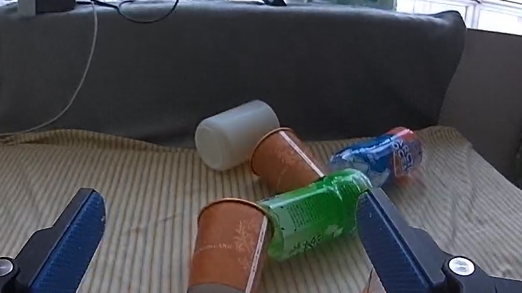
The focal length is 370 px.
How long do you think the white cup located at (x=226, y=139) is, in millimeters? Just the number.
114

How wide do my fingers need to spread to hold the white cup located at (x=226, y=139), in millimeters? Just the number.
68

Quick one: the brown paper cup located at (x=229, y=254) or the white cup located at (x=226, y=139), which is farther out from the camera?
white cup

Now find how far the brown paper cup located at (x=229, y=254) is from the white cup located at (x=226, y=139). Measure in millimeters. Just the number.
191

